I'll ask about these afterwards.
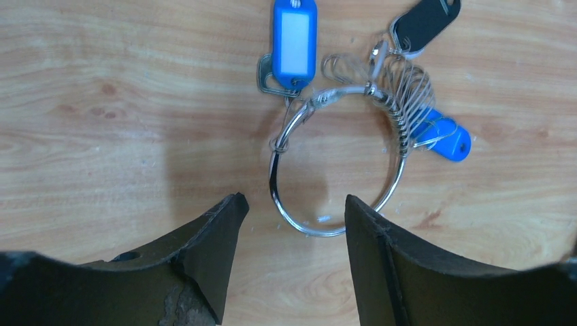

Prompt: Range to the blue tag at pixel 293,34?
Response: 14.3 centimeters

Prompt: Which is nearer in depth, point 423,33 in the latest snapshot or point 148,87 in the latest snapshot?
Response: point 148,87 in the latest snapshot

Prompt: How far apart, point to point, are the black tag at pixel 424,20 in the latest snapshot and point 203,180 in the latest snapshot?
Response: 15.1 centimeters

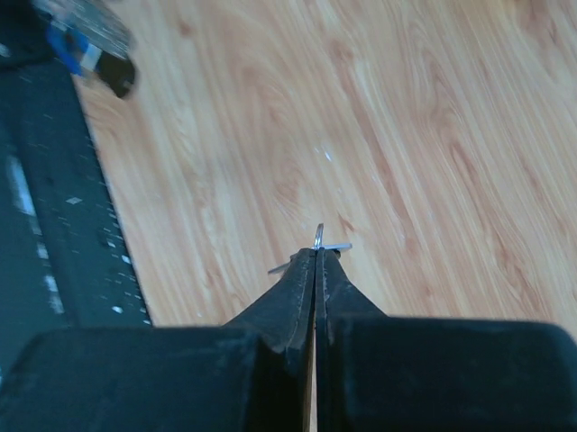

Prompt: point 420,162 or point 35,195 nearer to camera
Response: point 35,195

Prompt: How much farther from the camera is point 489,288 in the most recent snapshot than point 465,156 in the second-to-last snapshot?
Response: 21.8 centimeters

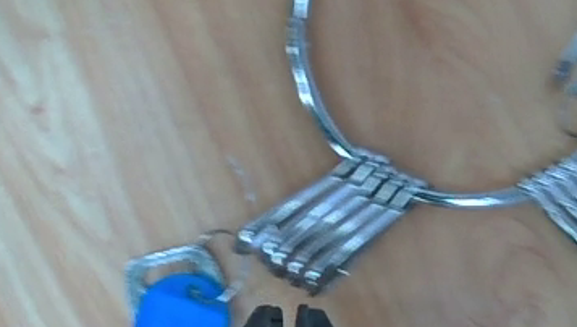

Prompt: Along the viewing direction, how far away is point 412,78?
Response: 16.7 centimeters

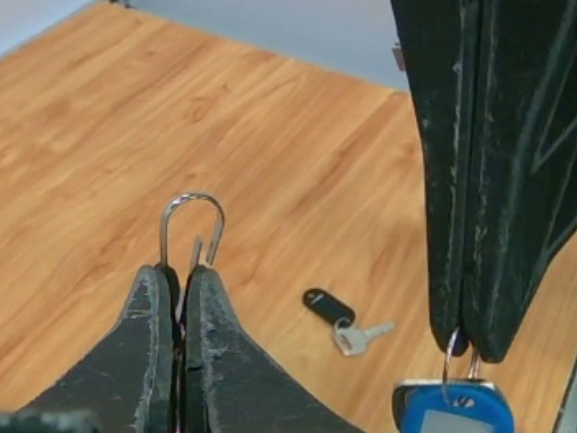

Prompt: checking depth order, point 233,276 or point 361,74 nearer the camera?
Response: point 233,276

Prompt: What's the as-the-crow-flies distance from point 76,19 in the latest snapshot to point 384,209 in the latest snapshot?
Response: 52.8 centimeters

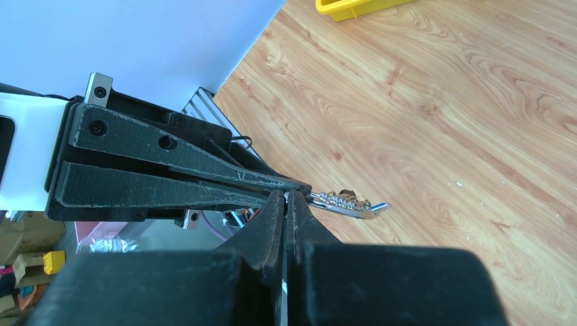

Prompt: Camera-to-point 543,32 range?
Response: 41.3 centimeters

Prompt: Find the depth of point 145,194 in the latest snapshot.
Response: 15.0 centimeters

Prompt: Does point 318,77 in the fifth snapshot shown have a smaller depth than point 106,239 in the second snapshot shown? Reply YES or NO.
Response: NO

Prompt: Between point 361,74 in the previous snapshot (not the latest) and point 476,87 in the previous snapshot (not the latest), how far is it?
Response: 80.8 centimeters

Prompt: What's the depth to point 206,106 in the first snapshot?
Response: 14.3 centimeters

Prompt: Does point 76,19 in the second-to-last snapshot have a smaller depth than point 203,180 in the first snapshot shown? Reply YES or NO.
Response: NO

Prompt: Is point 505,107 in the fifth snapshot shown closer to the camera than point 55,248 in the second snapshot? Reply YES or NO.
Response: NO

